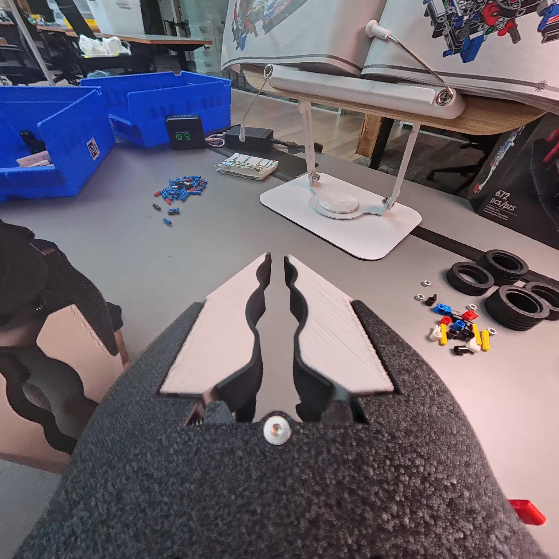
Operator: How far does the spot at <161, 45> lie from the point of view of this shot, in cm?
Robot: 242.3
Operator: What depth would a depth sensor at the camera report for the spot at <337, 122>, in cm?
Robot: 329.4
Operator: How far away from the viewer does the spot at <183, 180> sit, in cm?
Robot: 41.4
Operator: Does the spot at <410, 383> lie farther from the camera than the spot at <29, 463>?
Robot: No.
